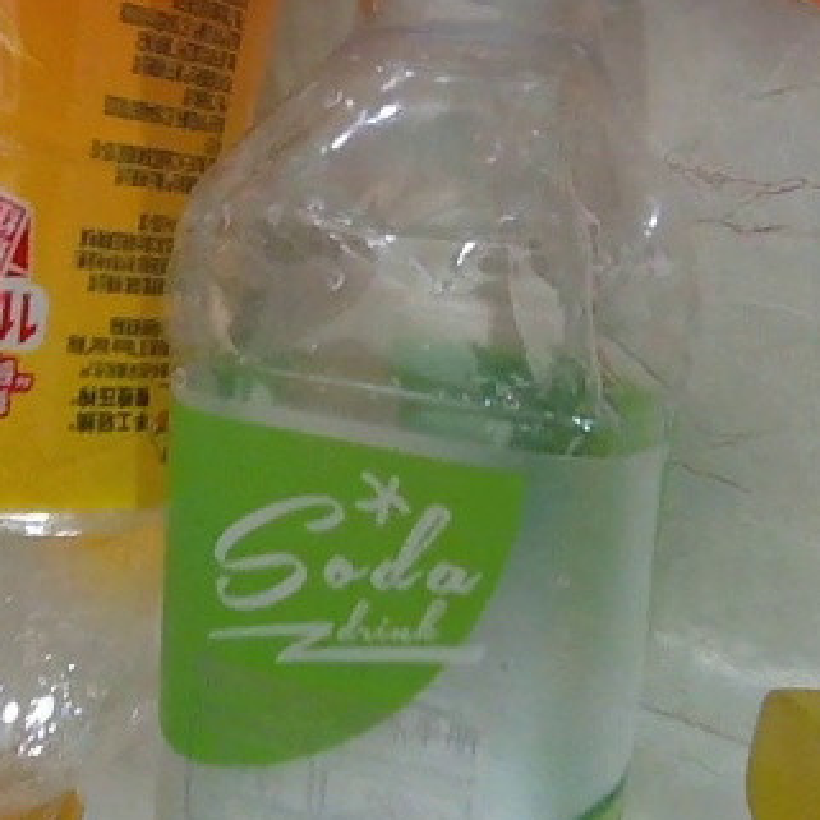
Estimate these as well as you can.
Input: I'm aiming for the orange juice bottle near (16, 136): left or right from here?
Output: The orange juice bottle near (16, 136)? left.
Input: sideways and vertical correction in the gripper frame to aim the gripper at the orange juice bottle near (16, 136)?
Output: Move 37 millimetres to the left and 47 millimetres up.
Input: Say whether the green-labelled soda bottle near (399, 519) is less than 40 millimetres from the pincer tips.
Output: yes
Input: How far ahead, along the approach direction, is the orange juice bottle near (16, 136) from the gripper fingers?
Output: 42 millimetres in the pointing direction.
